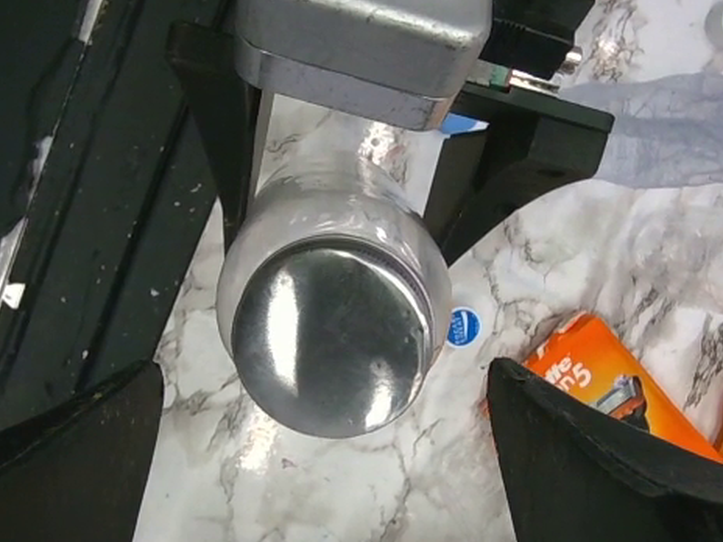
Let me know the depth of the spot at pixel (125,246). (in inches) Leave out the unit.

14.8

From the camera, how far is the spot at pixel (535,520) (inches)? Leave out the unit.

4.4

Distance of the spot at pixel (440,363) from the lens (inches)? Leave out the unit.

16.6

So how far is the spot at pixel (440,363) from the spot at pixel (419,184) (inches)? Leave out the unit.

4.8

